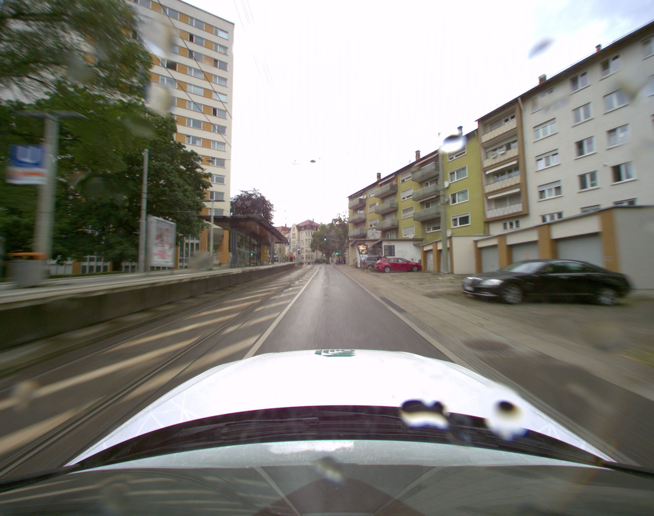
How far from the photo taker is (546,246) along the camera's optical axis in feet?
43.8

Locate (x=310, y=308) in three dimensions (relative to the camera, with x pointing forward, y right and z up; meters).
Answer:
(7.32, -0.61, -1.52)

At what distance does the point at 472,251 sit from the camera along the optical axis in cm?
1975

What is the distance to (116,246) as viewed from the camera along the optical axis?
67.3 feet

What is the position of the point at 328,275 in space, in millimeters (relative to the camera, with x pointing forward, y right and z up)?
(20754, -253, -1589)

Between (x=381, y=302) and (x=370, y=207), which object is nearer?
(x=381, y=302)

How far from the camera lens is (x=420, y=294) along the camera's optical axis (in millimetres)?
9605

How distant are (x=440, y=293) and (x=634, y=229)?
8713 millimetres

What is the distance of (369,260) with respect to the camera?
27269 millimetres

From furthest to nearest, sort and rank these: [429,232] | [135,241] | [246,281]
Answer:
1. [429,232]
2. [135,241]
3. [246,281]

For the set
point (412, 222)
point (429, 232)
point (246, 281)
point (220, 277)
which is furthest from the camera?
point (412, 222)

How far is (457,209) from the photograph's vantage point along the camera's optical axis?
29168mm

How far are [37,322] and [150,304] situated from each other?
273 centimetres

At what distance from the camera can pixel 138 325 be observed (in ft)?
17.6

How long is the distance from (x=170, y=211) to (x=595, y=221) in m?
29.3

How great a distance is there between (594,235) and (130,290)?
720 inches

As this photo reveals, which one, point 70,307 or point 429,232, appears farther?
point 429,232

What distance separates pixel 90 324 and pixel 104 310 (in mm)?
678

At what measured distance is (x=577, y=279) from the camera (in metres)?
7.82

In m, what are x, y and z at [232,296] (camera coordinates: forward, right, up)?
(9.60, -3.89, -1.53)

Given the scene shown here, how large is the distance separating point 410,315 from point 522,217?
2393 centimetres

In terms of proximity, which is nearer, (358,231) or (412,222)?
(412,222)

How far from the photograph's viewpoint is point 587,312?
652cm
